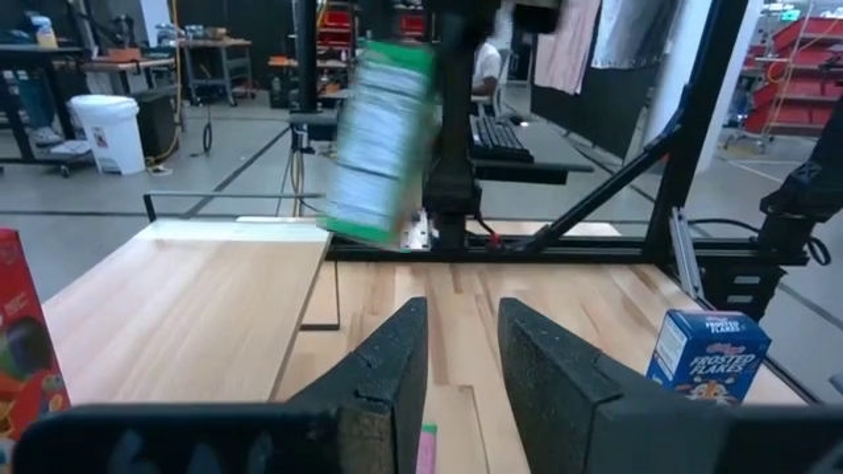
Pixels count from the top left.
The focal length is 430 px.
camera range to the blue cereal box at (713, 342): 364 millimetres.
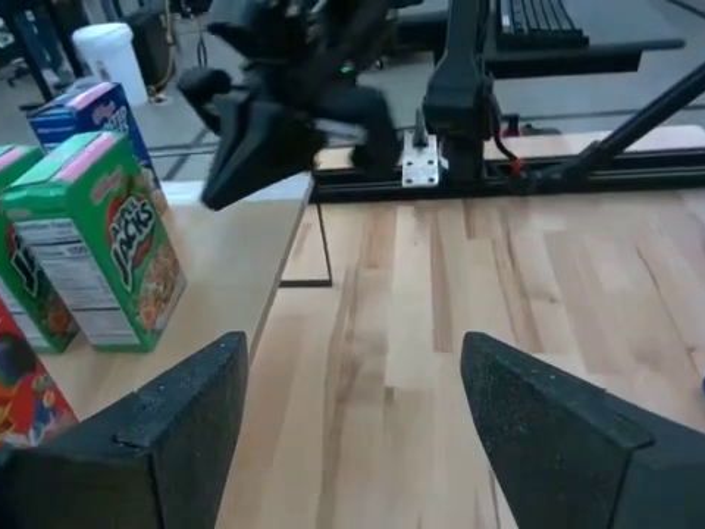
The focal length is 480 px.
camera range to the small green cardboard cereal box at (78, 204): 252 millimetres.
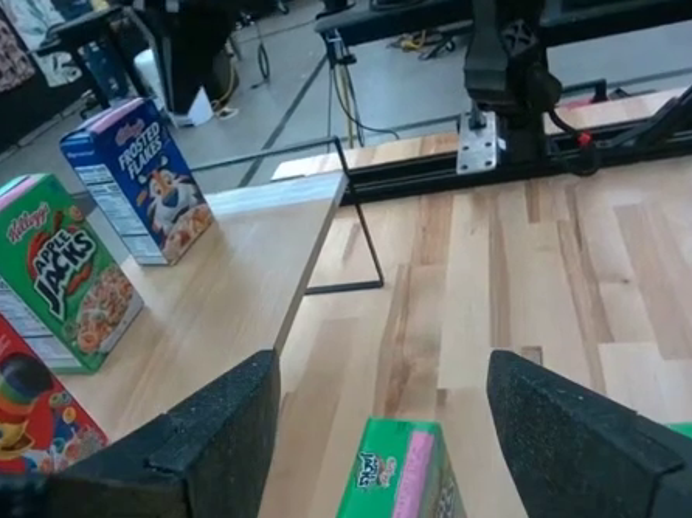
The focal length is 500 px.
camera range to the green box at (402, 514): 231 millimetres.
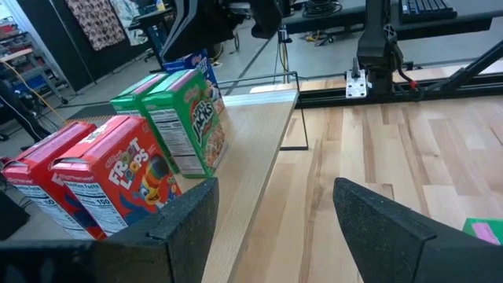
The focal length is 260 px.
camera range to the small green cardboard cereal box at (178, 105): 284 millimetres.
